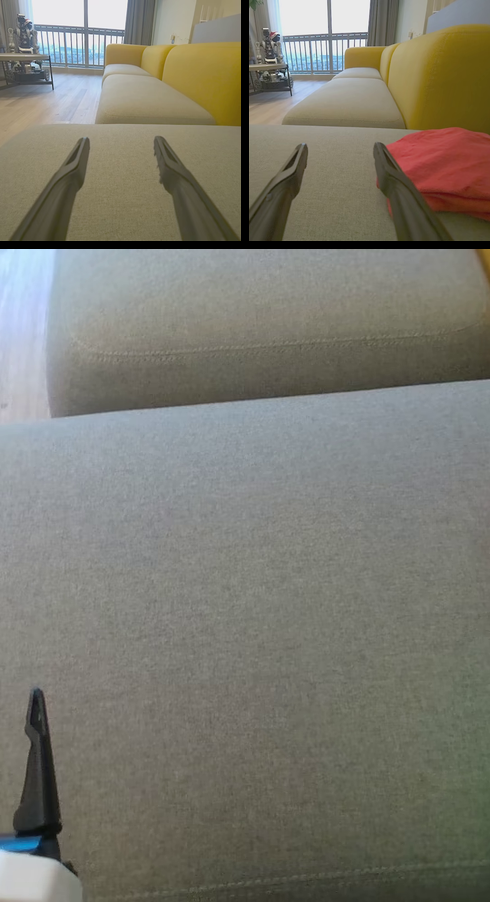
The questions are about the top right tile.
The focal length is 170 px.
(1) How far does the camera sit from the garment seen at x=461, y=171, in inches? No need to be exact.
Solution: approx. 10 in
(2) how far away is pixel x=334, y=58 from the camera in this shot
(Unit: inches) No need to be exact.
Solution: approx. 154 in
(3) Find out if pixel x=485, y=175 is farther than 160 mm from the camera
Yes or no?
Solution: yes
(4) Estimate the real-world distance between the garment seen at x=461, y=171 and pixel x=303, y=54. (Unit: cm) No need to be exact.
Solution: approx. 434 cm
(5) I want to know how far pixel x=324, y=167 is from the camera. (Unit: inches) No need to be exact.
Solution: approx. 12 in
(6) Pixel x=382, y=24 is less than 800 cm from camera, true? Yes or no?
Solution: yes
